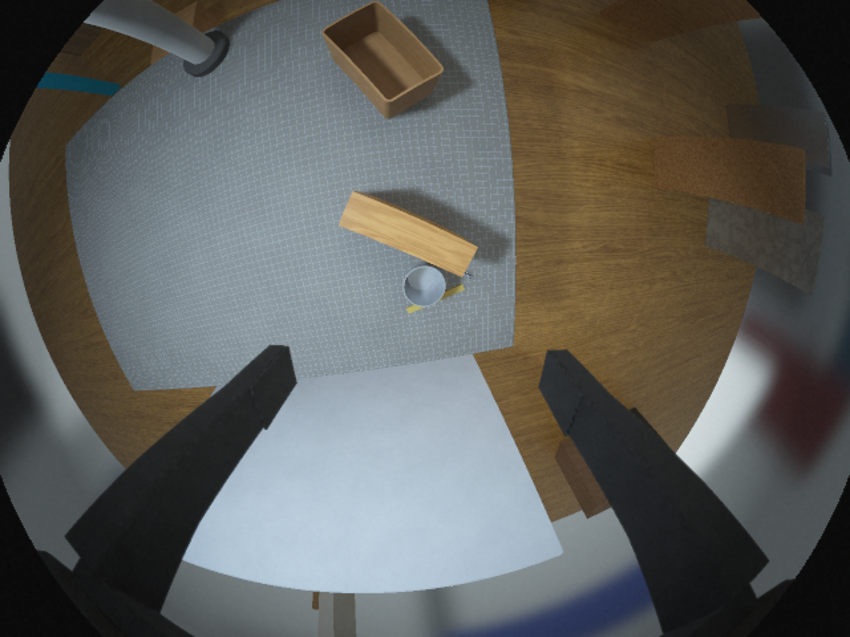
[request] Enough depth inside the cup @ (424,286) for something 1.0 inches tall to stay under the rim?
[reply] yes
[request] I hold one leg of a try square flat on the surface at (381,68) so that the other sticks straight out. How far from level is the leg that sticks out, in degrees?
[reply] 90
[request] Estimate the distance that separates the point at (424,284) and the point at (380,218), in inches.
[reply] 6.8
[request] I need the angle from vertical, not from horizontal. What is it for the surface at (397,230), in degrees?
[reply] 90
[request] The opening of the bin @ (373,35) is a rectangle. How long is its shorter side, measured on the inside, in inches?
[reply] 3.2
